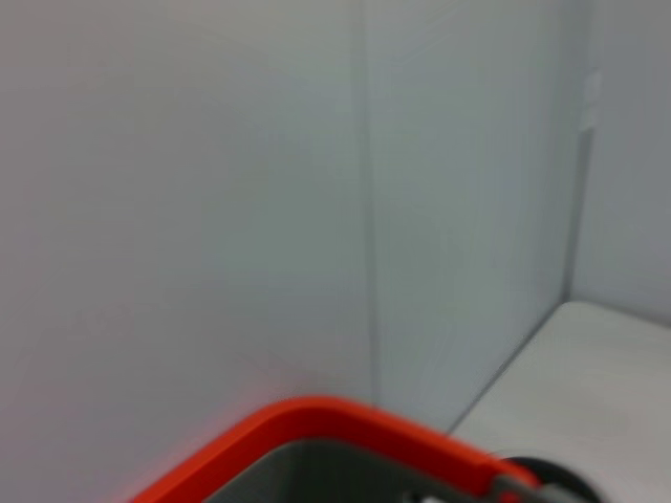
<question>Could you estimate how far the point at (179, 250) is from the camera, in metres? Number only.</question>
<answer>0.275</answer>
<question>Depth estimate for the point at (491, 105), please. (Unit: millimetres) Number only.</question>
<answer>473</answer>
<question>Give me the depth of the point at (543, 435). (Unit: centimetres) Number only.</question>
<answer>56.6</answer>
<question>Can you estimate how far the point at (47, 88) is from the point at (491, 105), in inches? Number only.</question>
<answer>13.4</answer>
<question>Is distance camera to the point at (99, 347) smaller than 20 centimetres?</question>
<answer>No</answer>
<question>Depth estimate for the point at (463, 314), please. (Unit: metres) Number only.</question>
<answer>0.534</answer>
